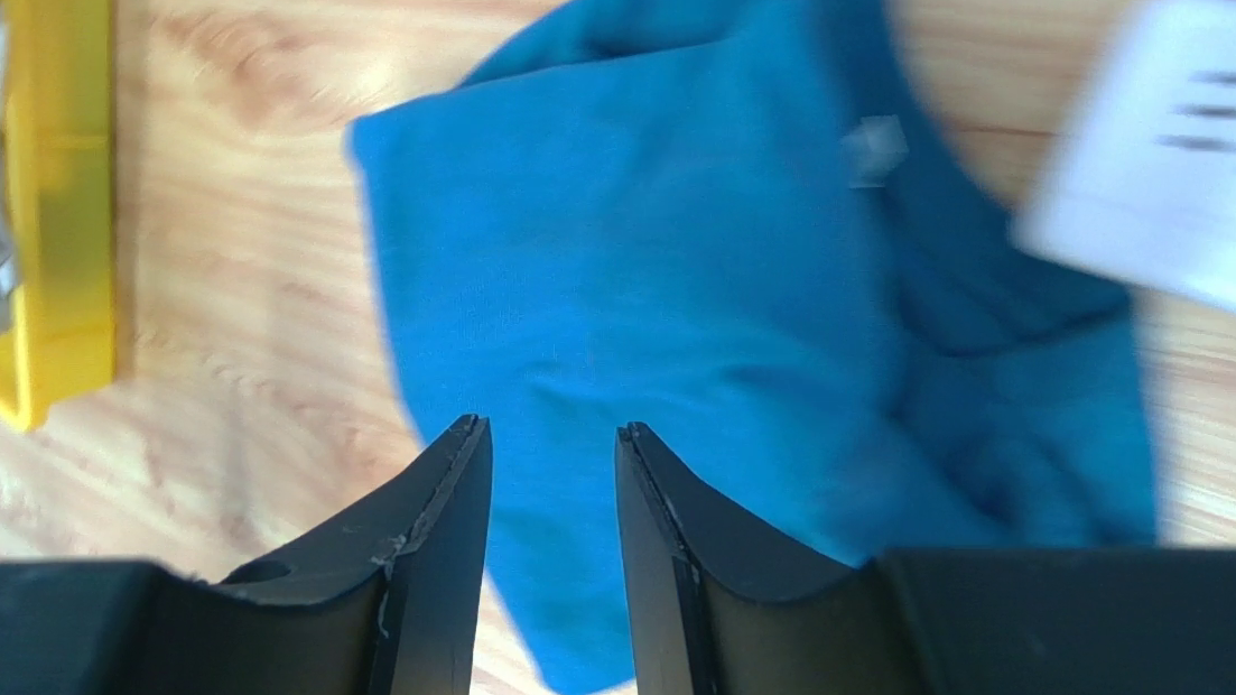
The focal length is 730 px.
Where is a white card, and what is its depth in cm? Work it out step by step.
Location: (1172, 148)
Endpoints: (1145, 0), (1145, 287)
Span in the image = 287 - 0 = 287 px
Actual span ~ 6.1 cm
Distance from the camera = focal length * actual span / span in the image = 730 * 6.1 / 287 = 15.5 cm
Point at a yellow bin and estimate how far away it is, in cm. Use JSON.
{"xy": [54, 197], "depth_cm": 42.2}
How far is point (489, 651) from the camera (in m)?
0.366
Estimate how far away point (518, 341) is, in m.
0.290
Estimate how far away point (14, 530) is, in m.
0.658
